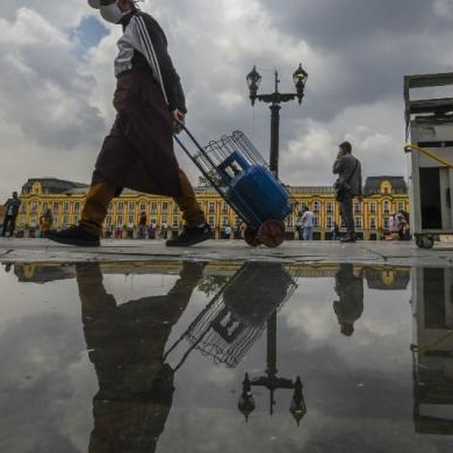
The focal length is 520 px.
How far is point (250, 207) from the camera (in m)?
4.182
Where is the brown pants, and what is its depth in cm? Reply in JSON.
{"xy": [109, 192], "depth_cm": 357.0}
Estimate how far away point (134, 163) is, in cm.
365.4
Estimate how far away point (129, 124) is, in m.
3.562
